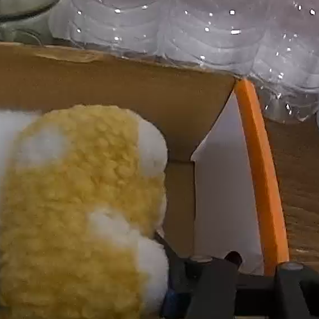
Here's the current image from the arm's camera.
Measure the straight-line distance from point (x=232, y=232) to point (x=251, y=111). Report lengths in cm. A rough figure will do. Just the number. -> 5
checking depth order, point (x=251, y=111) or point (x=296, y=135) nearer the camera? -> point (x=251, y=111)
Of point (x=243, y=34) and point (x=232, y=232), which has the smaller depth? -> point (x=232, y=232)
